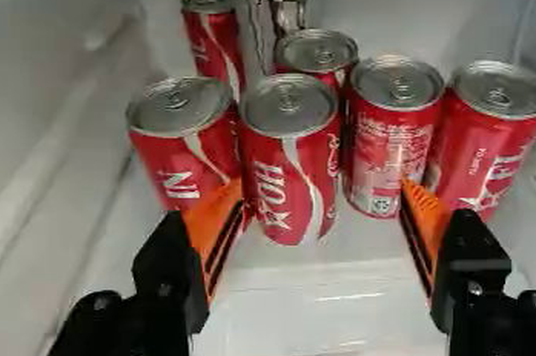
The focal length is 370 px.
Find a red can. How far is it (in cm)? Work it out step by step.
Position in the image: (185, 118)
Edge pixels: (144, 159), (235, 115)
Size in the image = √((235 − 144)² + (159 − 115)²) = 101 px
True size ≈ 5.2 cm
Depth = focal length × true size ÷ size in the image = 370 × 5.2 ÷ 101 = 19.0 cm
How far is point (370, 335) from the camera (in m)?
0.390
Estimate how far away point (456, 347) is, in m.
0.102
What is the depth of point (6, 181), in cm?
17.5
